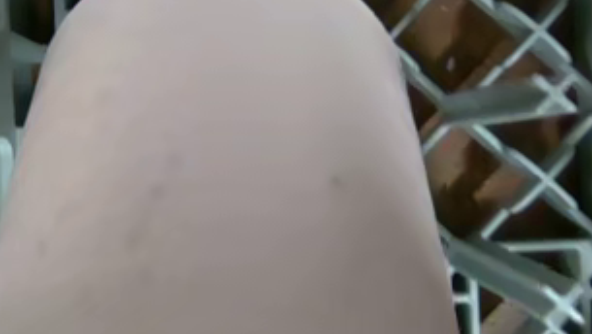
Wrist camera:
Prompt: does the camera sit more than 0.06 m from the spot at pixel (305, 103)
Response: yes

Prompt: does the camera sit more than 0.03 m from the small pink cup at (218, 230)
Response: yes

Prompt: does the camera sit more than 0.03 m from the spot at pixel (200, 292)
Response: yes

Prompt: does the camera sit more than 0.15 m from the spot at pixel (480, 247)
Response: yes

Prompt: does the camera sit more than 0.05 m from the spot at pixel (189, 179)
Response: yes

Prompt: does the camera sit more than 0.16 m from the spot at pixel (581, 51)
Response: yes

